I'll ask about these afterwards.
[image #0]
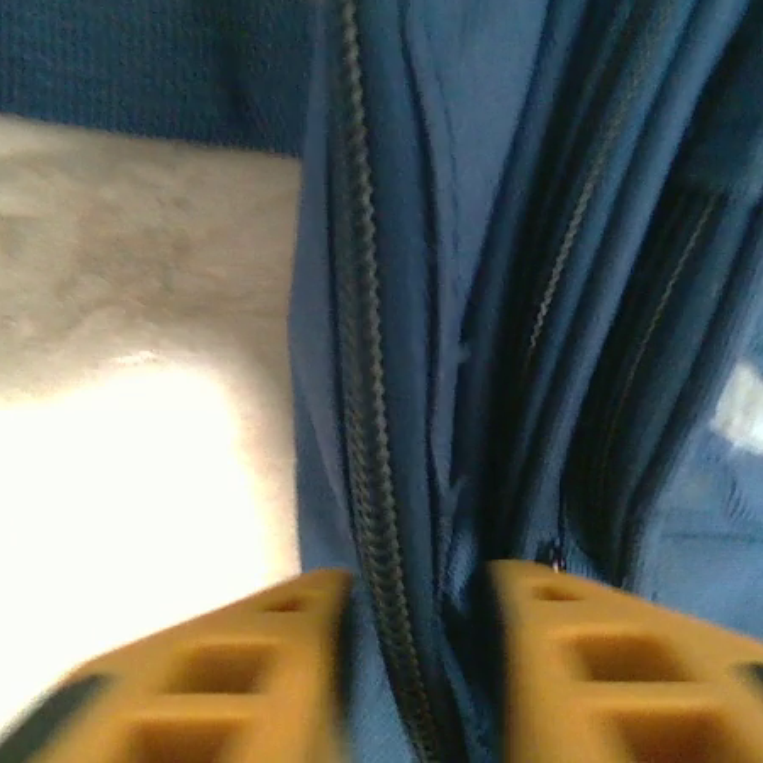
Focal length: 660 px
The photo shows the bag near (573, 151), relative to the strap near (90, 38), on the right.
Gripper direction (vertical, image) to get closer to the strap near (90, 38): up.
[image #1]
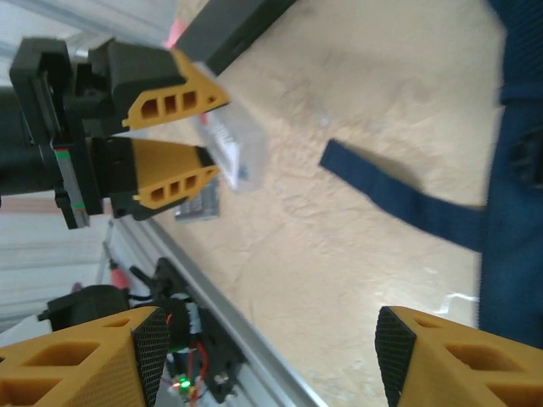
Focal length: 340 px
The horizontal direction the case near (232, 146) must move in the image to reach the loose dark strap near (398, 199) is right.
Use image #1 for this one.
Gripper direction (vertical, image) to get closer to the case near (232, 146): up.
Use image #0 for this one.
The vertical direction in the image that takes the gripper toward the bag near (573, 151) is up.
